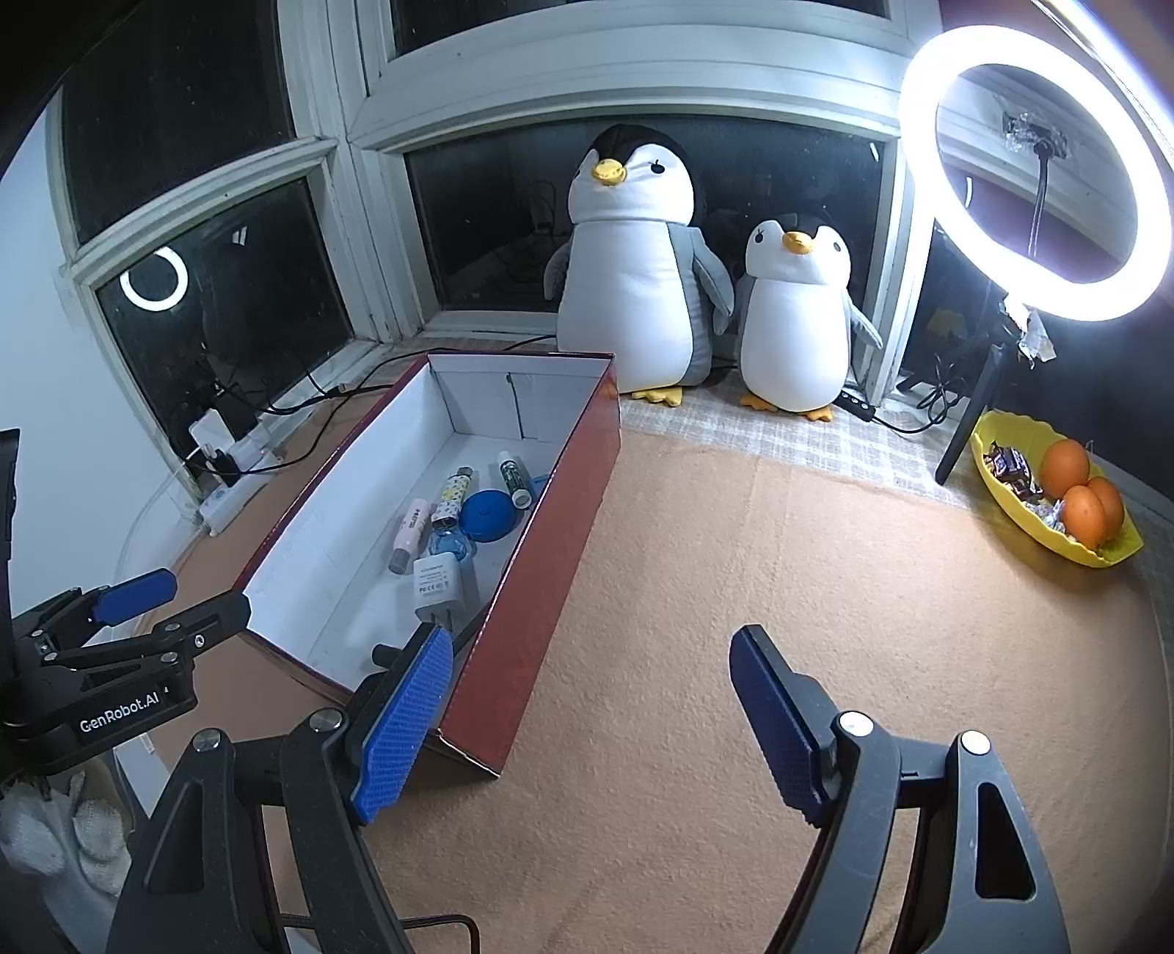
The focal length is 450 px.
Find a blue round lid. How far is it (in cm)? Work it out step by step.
Location: (486, 514)
Edges: (461, 528), (513, 504)
Span in the image = √((513 - 461)² + (528 - 504)²) = 57 px
Physical span ≈ 4.8 cm
Distance from the camera = focal length × physical span / span in the image = 450 × 4.8 / 57 = 37.9 cm
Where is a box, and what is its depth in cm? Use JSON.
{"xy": [323, 594], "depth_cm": 31.9}
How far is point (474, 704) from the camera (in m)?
0.198
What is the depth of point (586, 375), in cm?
38.0
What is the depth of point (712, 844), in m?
0.201
